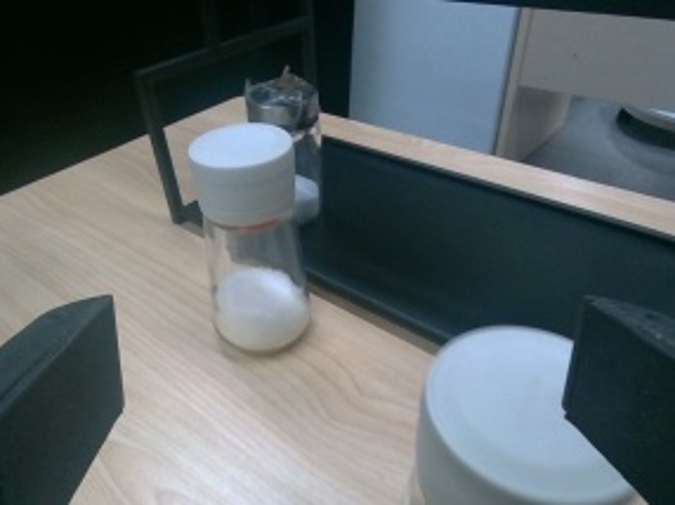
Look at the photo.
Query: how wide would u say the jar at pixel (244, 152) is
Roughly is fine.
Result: Maybe 6 cm.
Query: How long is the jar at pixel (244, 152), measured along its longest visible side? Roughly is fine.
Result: Probably 15 cm.
